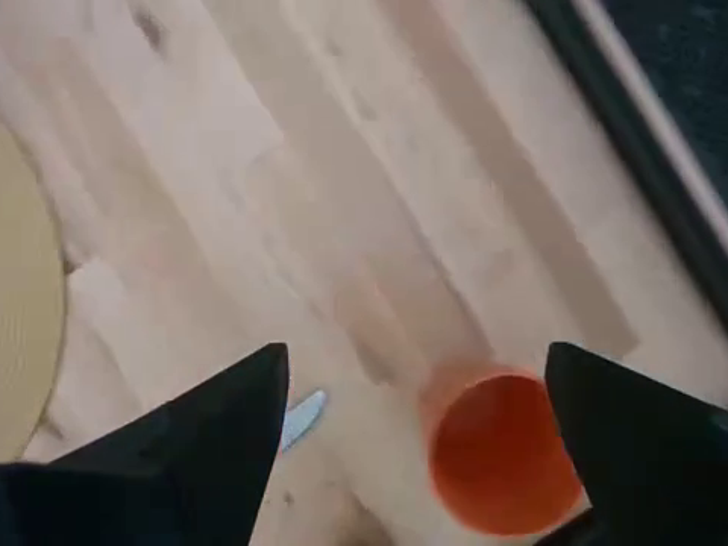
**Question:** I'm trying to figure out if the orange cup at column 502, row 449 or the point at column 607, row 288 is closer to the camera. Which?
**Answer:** The orange cup at column 502, row 449 is the nearer one.

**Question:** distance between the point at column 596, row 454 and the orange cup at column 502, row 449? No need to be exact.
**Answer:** Best guess: 197 mm.

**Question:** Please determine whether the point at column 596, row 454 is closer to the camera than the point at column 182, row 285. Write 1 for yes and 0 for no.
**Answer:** 1

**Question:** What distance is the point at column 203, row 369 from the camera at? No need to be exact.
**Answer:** The depth is 329 mm.

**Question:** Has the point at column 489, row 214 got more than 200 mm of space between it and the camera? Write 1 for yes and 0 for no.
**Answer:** 1

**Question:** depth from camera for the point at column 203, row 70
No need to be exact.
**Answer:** Estimated at 331 mm.

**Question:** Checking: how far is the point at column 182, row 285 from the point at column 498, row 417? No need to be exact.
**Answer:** Roughly 217 mm.

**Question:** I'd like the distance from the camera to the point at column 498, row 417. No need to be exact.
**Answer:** About 278 mm from the camera.

